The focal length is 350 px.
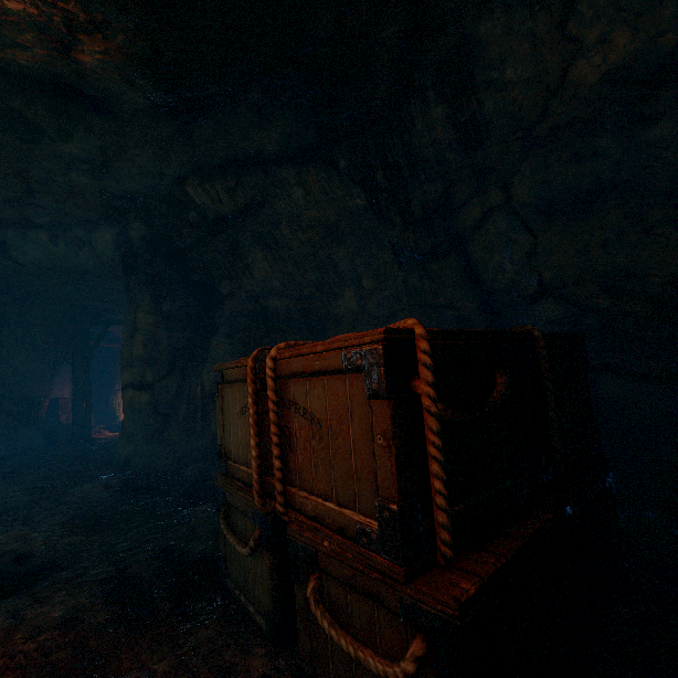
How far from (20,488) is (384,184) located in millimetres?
8039

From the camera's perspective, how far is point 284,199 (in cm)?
602

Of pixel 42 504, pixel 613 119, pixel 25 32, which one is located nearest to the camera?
pixel 25 32

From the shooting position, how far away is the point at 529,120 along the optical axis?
4.12 meters

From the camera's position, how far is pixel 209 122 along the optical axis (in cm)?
478

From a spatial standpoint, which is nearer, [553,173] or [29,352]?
[553,173]

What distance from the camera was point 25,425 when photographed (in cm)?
1095

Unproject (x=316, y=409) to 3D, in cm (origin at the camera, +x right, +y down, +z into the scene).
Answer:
(-11, 34, 172)

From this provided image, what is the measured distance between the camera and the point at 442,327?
608cm

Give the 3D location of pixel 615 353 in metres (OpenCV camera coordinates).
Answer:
(3.24, 0.17, 4.14)

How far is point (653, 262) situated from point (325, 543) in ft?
12.7

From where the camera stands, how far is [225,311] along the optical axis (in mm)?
7574

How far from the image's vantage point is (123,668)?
6.44 ft

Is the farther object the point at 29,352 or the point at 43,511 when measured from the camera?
the point at 29,352

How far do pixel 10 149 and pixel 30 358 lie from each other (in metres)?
8.11

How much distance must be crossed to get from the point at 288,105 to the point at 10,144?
13.3 ft

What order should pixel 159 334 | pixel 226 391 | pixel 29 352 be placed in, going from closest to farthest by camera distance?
pixel 226 391, pixel 159 334, pixel 29 352

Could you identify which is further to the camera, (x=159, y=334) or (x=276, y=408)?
(x=159, y=334)

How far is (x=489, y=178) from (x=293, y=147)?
297cm

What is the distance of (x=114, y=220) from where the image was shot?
7377 mm

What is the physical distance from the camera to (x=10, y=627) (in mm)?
2255

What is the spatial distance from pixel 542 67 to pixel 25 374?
14112mm

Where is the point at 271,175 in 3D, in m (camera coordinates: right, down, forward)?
(-1.14, -2.74, 5.86)
